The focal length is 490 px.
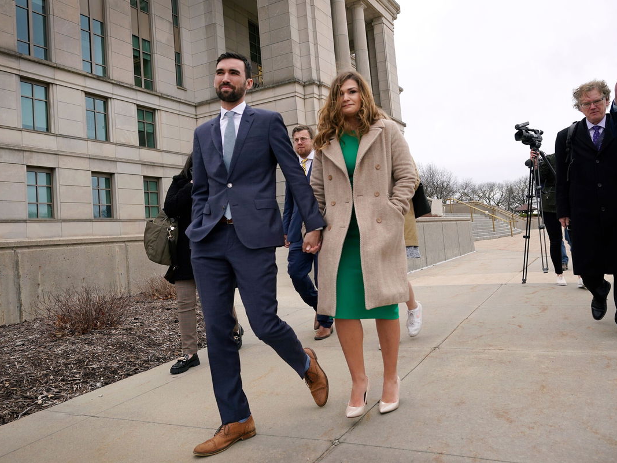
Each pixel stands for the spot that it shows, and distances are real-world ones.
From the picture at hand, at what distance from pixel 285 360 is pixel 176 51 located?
28.2m

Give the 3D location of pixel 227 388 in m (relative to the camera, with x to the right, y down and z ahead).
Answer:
(-0.45, 0.87, 2.71)

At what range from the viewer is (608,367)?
132 inches

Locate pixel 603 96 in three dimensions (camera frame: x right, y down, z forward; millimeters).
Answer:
(2629, -1204, 4319)

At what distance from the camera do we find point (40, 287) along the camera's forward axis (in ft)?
25.0

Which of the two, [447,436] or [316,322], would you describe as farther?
[316,322]

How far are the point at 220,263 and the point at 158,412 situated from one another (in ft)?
4.13

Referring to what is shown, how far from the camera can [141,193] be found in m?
24.8

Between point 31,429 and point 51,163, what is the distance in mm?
20537

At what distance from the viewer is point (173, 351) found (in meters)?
5.35

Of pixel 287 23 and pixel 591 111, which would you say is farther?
pixel 287 23

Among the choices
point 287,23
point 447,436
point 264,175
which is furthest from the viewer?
point 287,23

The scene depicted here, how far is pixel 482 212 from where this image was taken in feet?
107

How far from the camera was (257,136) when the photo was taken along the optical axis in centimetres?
291

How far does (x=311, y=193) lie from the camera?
9.44ft

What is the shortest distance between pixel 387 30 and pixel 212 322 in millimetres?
37798

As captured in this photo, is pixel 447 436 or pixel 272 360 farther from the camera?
pixel 272 360

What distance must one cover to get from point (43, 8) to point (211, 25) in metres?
8.91

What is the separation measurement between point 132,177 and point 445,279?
19.3m

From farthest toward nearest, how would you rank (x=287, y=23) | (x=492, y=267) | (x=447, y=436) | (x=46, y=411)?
(x=287, y=23) → (x=492, y=267) → (x=46, y=411) → (x=447, y=436)

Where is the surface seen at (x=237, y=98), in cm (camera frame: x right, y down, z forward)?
(-43, -81, 298)

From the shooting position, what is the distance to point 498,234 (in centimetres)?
2955

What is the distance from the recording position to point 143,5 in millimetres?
26053
